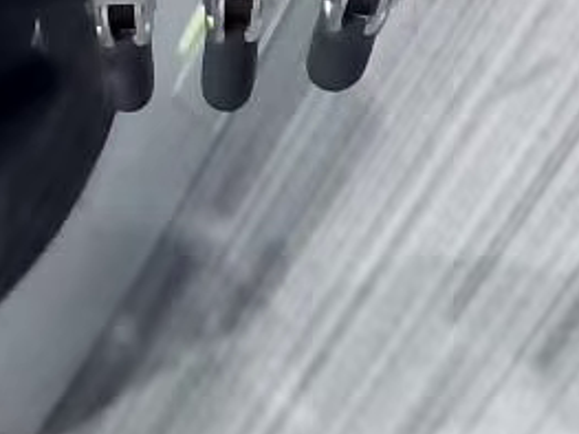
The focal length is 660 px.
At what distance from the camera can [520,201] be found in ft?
1.846

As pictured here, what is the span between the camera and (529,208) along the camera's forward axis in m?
0.560

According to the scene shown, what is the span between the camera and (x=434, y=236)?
1.879ft

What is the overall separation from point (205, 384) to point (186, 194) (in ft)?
0.585

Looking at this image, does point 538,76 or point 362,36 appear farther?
point 538,76

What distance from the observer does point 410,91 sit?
23.61 inches

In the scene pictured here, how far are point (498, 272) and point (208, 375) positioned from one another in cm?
25.5

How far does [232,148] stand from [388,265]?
0.179 meters

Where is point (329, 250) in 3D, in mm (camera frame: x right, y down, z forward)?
(31, 28, 591)

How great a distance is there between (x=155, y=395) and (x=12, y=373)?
5.35 inches

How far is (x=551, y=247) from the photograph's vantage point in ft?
1.810

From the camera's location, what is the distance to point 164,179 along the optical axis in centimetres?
58.3

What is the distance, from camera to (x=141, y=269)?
24.63 inches

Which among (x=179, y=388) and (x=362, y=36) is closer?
(x=362, y=36)

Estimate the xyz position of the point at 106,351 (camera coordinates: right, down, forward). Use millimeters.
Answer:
(-179, 131, 629)

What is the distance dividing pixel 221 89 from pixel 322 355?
42.5cm

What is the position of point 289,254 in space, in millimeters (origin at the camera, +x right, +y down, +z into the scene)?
(-2, 32, 599)

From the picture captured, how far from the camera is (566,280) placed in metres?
0.545

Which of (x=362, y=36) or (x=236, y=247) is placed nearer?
(x=362, y=36)

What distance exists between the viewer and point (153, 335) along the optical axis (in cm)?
61.9

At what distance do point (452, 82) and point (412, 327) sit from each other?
0.204m
